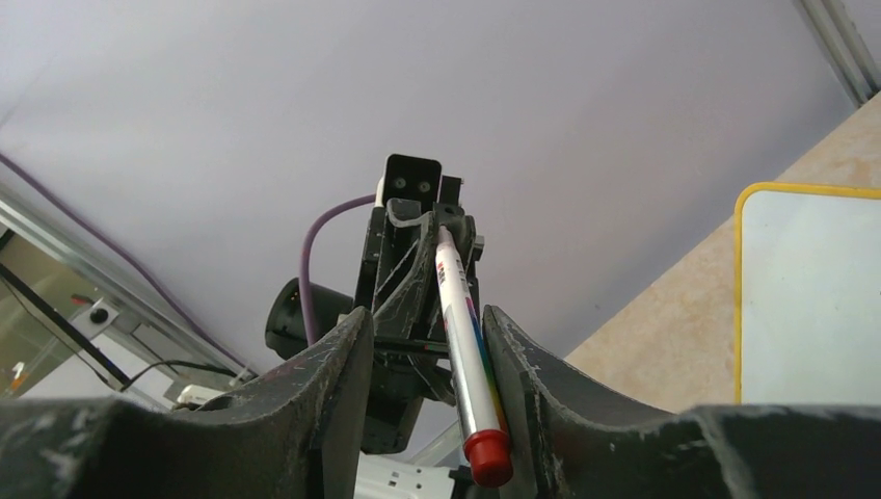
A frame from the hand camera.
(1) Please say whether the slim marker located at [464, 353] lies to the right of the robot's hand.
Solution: yes
